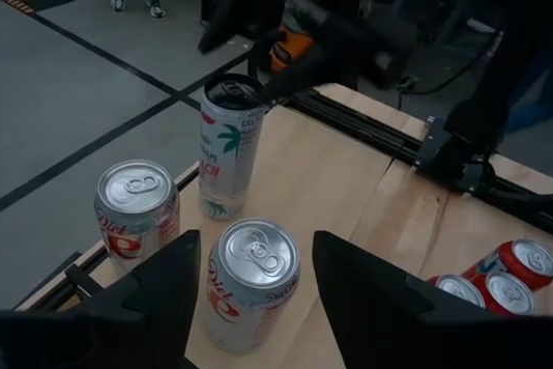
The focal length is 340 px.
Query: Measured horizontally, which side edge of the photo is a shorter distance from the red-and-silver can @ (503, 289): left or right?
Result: right
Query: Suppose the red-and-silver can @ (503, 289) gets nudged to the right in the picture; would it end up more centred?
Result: no
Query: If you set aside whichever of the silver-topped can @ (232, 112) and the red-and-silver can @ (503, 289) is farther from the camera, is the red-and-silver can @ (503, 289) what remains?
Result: no
